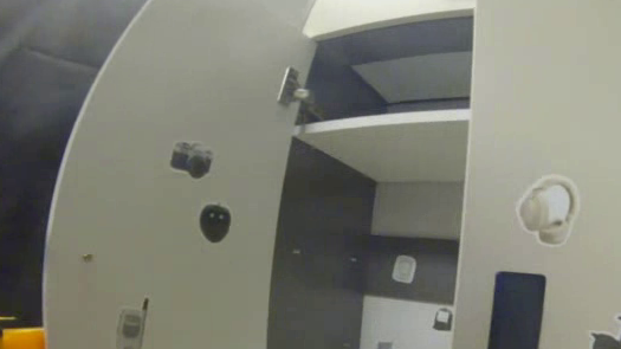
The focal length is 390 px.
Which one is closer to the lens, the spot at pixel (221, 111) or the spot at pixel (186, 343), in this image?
That would be the spot at pixel (186, 343).
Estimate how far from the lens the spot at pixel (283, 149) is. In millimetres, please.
Roughly 482 mm from the viewpoint.
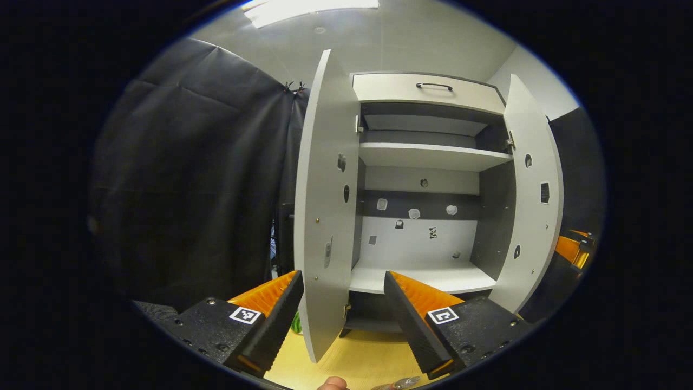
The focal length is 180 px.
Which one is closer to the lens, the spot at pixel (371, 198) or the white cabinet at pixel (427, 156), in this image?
That would be the white cabinet at pixel (427, 156).
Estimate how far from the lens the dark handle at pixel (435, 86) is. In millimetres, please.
Roughly 368 mm from the viewpoint.
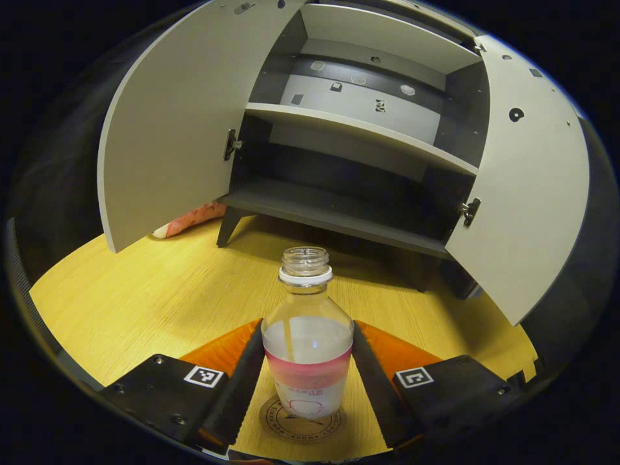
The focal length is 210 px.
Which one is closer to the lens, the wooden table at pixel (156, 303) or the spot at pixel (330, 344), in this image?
That would be the spot at pixel (330, 344).
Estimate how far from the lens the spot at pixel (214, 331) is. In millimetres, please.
Roughly 206 mm from the viewpoint.
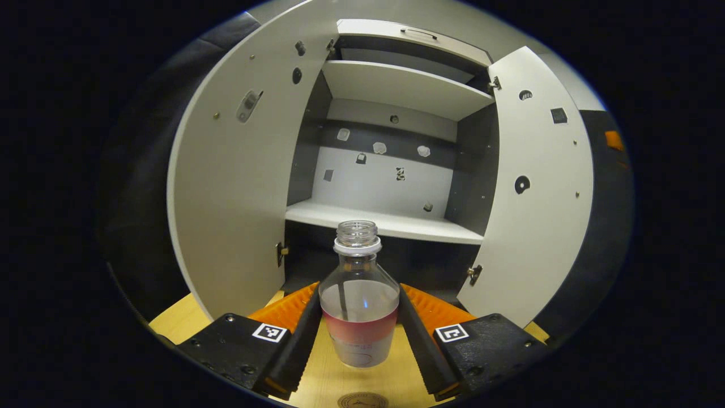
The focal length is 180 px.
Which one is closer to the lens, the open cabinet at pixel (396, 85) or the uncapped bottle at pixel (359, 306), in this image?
That would be the uncapped bottle.
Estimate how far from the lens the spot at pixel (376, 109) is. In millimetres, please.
Roughly 574 mm from the viewpoint.
